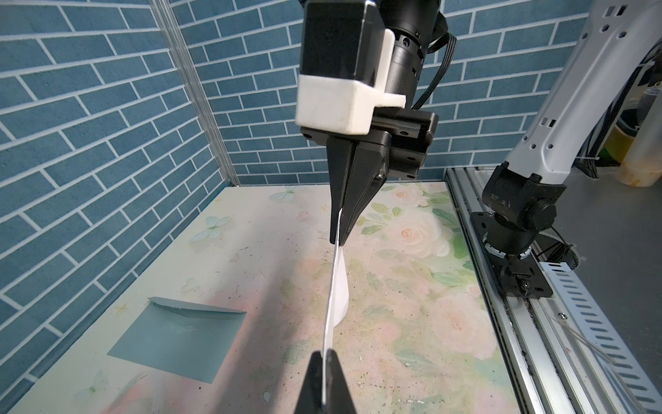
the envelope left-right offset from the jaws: 24.8cm to the left.
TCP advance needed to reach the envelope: 23.1cm.
